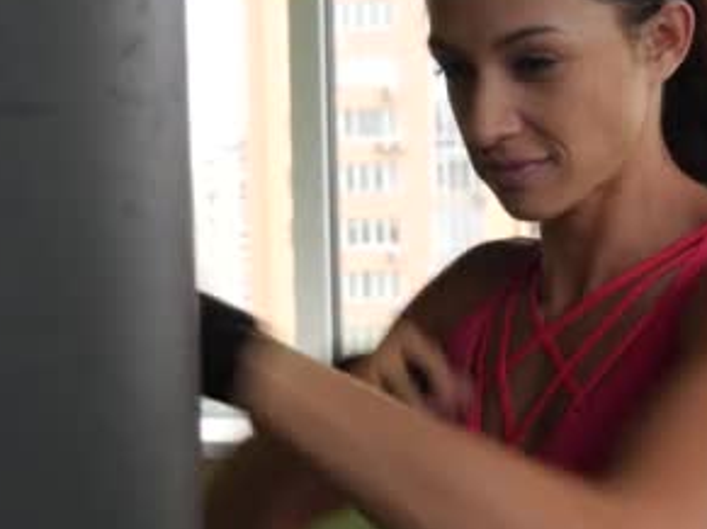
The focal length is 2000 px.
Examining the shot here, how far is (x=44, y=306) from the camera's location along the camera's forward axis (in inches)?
14.3

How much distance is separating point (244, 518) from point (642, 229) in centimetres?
35

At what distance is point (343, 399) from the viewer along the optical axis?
69cm

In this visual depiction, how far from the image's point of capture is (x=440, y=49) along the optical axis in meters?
1.31

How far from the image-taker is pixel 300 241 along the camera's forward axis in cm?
359

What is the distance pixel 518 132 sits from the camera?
1.28 m

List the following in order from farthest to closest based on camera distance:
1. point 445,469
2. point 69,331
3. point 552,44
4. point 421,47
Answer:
point 421,47 > point 552,44 > point 445,469 > point 69,331

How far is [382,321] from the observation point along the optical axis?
3568mm

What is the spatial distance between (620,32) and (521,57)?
11cm

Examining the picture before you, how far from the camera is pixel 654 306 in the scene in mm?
1379

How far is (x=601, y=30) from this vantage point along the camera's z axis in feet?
4.37

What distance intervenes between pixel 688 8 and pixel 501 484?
2.37 feet

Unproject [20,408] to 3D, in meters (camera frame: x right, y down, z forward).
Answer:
(-0.06, 0.03, 0.36)

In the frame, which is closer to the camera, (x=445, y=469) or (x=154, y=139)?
(x=154, y=139)

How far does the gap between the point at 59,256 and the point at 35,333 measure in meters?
0.01

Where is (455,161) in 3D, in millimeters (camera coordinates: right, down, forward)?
(176, -178, 3441)

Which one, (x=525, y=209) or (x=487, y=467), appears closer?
(x=487, y=467)

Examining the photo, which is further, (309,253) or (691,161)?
(309,253)

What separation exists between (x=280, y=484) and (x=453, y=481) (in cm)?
56

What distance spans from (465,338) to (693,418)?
0.48 m

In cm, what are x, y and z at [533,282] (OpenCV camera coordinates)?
(14, 1, 153)

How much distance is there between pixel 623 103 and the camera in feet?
4.40

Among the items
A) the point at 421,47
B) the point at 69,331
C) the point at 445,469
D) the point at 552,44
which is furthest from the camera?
the point at 421,47
